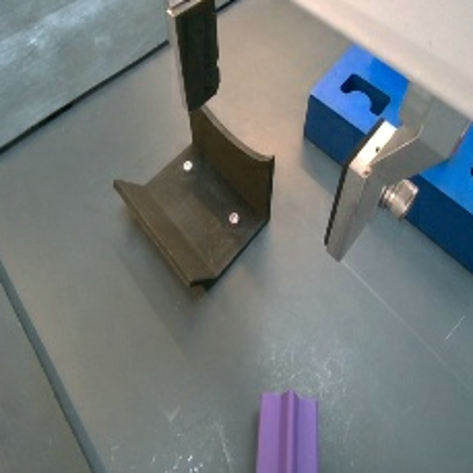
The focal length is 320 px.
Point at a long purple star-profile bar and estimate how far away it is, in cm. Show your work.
Pixel: (288, 434)
Opposite edges: (259, 436), (317, 436)
Size in pixels = 317 - 259 = 58 px
Physical size ≈ 4.2 cm
Depth = focal length × physical size / size in pixels = 320 × 4.2 / 58 = 23.2 cm
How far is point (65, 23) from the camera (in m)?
0.408
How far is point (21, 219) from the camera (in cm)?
34.4
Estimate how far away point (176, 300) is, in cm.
30.6
